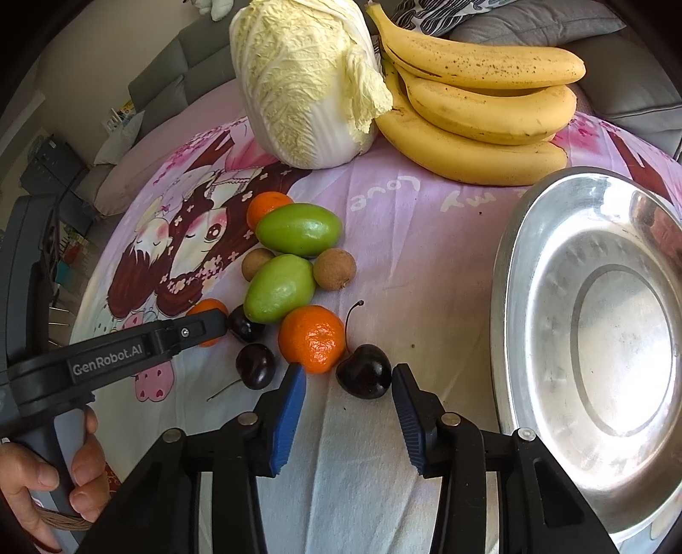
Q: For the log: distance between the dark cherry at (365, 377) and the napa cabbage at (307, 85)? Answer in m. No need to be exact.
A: 0.18m.
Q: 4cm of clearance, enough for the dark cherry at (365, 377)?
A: Yes.
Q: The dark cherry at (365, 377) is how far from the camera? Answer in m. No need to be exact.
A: 0.12m.
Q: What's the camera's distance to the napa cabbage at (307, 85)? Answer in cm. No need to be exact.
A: 12cm.
